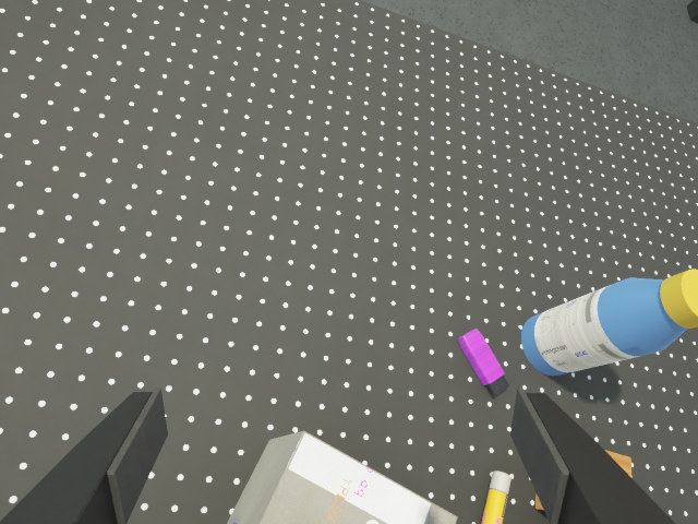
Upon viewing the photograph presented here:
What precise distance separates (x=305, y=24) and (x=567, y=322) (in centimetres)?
30.4

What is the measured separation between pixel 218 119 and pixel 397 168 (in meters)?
0.136

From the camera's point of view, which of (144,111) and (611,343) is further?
(144,111)

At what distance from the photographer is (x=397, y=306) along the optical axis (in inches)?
13.81

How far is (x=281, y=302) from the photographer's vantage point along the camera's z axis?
323 mm

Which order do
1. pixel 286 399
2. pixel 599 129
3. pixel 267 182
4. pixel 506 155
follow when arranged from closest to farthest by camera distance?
pixel 286 399 → pixel 267 182 → pixel 506 155 → pixel 599 129

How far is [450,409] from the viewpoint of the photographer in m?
0.337

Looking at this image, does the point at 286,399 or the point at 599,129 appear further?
the point at 599,129

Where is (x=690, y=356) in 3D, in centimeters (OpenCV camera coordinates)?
(28.7, 7.9, 43.0)

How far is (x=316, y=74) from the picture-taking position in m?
0.400

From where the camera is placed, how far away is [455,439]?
330 millimetres

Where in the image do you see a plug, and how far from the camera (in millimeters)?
(483, 361), 348 millimeters

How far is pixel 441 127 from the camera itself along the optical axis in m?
0.426

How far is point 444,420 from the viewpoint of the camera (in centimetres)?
33.2

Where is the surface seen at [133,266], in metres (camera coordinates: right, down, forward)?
(-0.126, 0.003, 0.300)

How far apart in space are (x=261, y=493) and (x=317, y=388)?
86mm

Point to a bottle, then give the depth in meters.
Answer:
[612, 323], 0.302 meters

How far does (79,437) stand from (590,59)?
2066 millimetres

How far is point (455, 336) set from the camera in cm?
35.8
